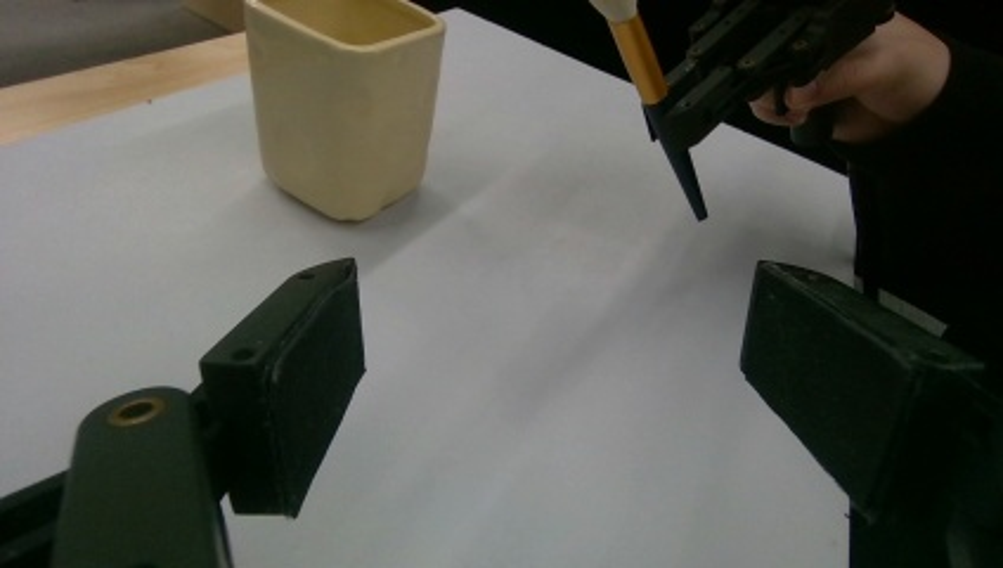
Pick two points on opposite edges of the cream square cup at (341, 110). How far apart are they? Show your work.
Physical size ≈ 9.8 cm
Endpoints: (256, 110), (434, 110)
Size in pixels = 434 - 256 = 178 px
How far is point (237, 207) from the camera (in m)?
0.306
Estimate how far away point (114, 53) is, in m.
1.650
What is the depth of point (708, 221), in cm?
40.3
